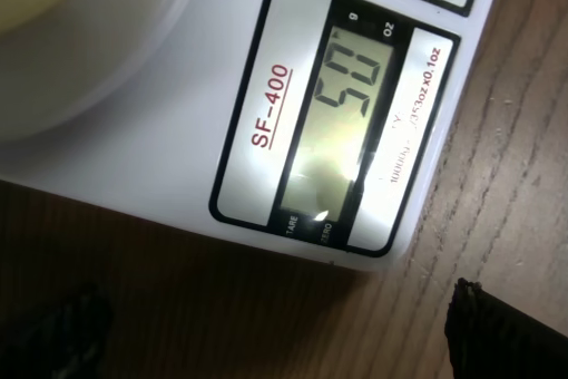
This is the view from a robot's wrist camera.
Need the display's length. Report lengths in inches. 2.0
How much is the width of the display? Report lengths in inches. 0.7
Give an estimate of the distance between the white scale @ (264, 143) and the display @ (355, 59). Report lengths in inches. 1.3
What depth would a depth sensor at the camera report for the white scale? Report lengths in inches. 3.9
